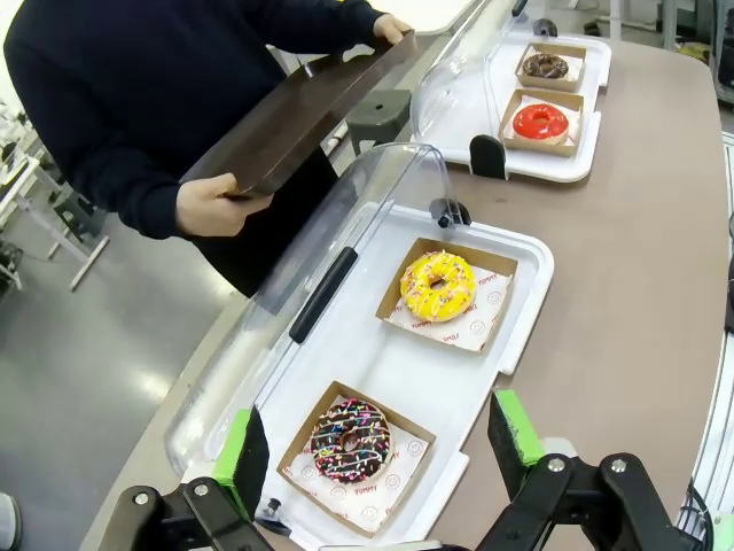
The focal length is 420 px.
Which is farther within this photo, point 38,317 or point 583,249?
point 38,317

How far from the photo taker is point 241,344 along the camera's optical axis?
0.374 m

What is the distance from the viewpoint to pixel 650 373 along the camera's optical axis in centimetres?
38.8

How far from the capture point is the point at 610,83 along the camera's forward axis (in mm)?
646

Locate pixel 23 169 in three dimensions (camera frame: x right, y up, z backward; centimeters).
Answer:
(-223.3, 72.6, -197.3)

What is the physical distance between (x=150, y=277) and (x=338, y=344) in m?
2.088

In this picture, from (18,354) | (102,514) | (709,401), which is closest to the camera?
(709,401)

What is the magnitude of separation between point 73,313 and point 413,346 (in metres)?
2.771

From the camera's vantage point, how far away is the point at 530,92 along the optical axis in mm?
661

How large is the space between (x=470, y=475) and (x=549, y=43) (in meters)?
0.835

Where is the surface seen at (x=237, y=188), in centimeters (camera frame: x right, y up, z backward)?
(-15.3, 11.0, -47.4)

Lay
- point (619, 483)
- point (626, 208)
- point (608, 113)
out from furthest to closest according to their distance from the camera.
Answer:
point (608, 113)
point (626, 208)
point (619, 483)

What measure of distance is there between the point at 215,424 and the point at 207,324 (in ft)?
5.454

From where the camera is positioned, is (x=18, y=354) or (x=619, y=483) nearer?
(x=619, y=483)

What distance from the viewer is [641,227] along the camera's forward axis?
19.02 inches

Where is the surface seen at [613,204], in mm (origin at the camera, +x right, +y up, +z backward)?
(355, 109, -517)

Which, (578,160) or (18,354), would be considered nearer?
(578,160)

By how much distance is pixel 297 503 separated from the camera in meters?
0.423

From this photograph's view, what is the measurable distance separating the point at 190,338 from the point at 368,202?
1.728 m

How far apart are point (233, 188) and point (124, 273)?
7.658 feet

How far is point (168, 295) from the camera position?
2078 mm

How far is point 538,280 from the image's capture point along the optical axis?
47.1 cm

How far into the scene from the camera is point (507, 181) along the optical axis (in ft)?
1.963
